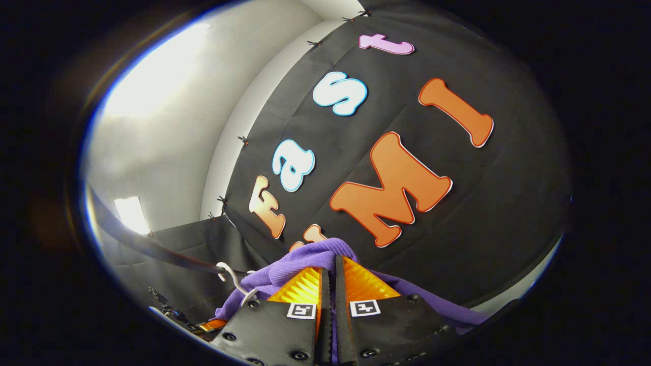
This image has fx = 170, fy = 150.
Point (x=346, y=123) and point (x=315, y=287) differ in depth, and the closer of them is point (x=315, y=287).
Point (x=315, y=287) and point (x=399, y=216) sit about 48 cm from each other.
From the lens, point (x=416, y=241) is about 49 cm away.
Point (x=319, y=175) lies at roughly 61 cm from the camera.
